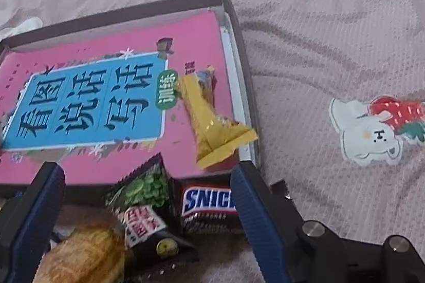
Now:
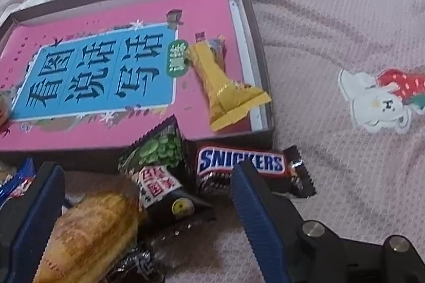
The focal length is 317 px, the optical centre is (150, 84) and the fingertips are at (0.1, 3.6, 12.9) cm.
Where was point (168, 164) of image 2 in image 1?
[154, 203]
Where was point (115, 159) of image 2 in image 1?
[103, 196]
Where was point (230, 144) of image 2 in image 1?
[216, 183]
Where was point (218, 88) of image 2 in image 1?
[205, 125]
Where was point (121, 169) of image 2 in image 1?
[108, 206]
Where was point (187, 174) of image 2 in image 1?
[172, 215]
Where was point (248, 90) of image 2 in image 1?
[235, 127]
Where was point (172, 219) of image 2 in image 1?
[157, 258]
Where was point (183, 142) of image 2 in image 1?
[169, 181]
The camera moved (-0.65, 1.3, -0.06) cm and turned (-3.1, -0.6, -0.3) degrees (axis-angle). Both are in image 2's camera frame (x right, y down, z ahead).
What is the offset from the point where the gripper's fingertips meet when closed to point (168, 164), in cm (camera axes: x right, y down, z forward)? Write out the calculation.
In image 1: (154, 203)
Lens distortion: too large to triangulate
Depth by eye ≈ 17.0 cm
Right of the camera = (x − centre x) × depth / focal length = (168 − 150) × 17.0 / 317 = 1.0 cm
Down from the camera = (y − centre y) × depth / focal length = (164 − 84) × 17.0 / 317 = 4.3 cm
From the fingertips = (right, down, depth) − fingertips = (1.0, 4.3, 17.0) − (0.1, 3.6, 12.9) = (0.9, 0.7, 4.1) cm
Would the fingertips close on that exact spot? no
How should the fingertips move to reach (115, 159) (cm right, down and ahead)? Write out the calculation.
In image 1: (103, 196)
Lens distortion: too large to triangulate
Depth by eye ≈ 20.7 cm
Right of the camera ≈ -2.3 cm
Down from the camera ≈ 5.1 cm
From the fingertips = (right, down, depth) − fingertips = (-2.3, 5.1, 20.7) − (0.1, 3.6, 12.9) = (-2.4, 1.5, 7.8) cm
Would the fingertips close on that exact spot? no
